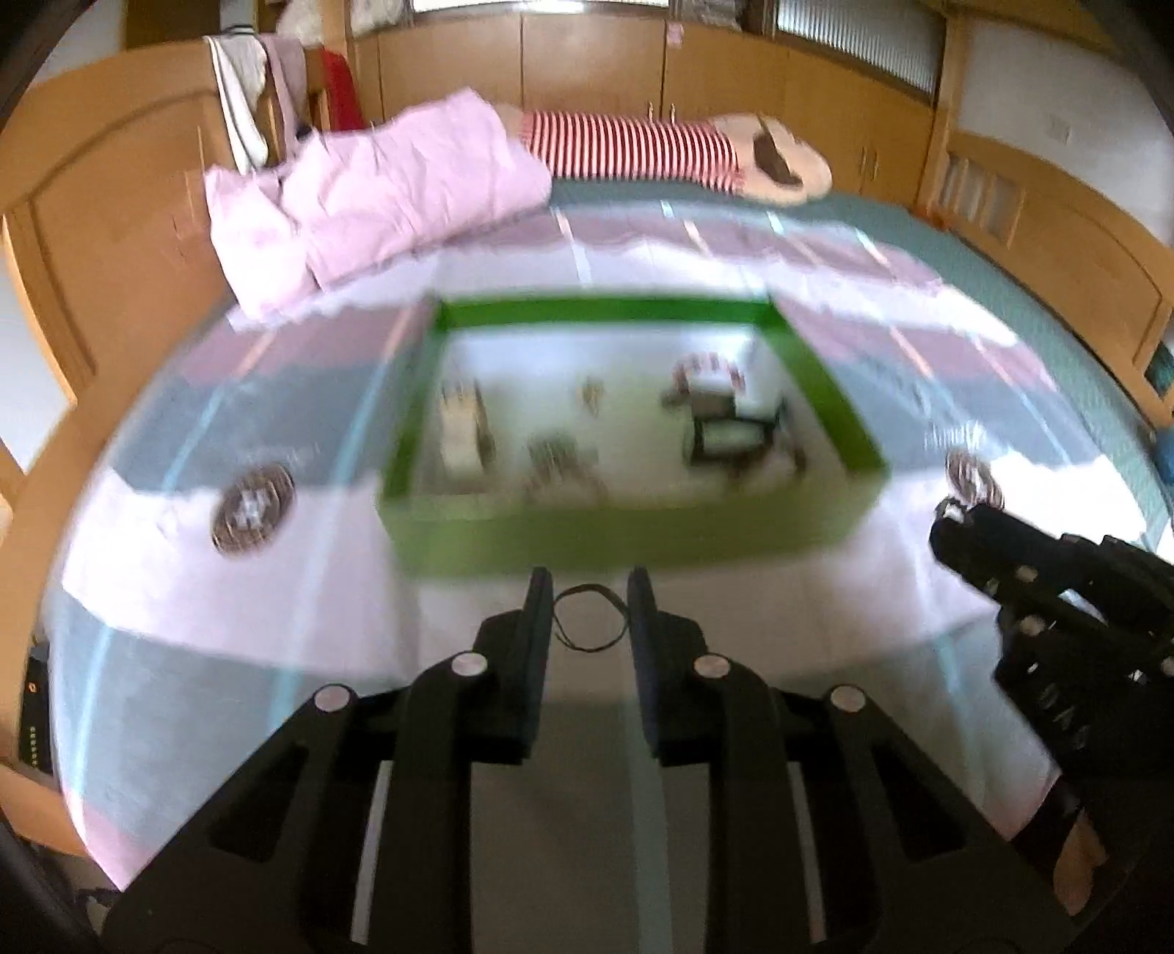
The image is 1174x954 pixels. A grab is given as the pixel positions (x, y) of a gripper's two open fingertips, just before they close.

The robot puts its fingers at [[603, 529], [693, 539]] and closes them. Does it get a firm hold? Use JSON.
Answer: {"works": false, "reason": "too_narrow"}

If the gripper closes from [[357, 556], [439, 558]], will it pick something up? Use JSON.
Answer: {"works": false, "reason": "finger_hits_object"}

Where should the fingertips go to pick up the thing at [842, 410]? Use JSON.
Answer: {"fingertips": [[701, 489], [735, 567]]}

